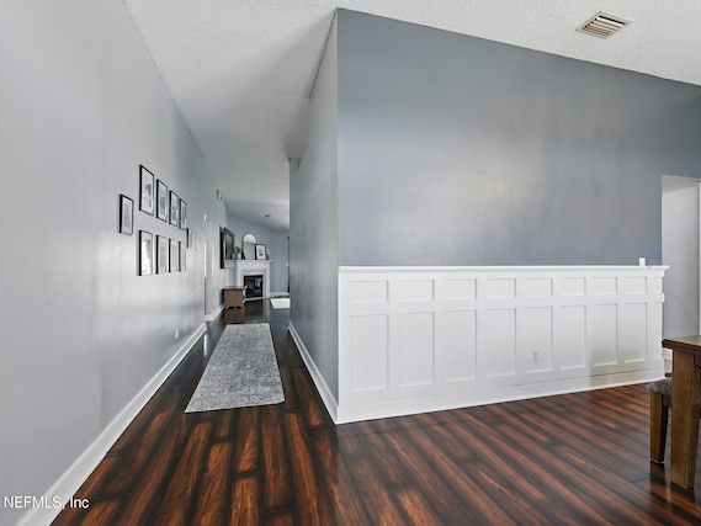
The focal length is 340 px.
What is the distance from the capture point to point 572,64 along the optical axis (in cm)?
309

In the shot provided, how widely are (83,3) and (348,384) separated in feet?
8.95

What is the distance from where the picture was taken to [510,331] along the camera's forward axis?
2.80 m

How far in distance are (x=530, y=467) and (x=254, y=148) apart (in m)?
5.32

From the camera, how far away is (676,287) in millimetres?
3791

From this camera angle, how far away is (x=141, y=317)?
2672 millimetres

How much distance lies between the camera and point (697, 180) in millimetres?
3600

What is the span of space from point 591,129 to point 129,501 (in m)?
4.28

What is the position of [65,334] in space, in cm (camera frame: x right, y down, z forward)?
(-137, 34, 162)

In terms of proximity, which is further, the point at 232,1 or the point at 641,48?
the point at 641,48

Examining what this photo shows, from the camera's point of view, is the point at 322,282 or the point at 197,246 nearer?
the point at 322,282

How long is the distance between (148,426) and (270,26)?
3.07m

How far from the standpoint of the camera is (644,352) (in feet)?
10.5

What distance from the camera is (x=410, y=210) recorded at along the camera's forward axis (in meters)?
2.60

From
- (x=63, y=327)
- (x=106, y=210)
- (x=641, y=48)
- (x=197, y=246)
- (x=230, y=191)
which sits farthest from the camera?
(x=230, y=191)

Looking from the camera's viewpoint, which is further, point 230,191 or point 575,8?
point 230,191

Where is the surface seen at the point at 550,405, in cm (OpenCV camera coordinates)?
(156, 112, 267)

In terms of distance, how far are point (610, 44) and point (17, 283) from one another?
4308 millimetres

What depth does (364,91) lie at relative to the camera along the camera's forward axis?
250 cm

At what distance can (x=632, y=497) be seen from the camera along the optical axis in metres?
1.61

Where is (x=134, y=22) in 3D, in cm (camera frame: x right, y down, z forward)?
(-164, -182, 256)

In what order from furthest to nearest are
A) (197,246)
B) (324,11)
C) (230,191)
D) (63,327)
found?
1. (230,191)
2. (197,246)
3. (324,11)
4. (63,327)

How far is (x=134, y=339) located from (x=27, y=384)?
124 cm
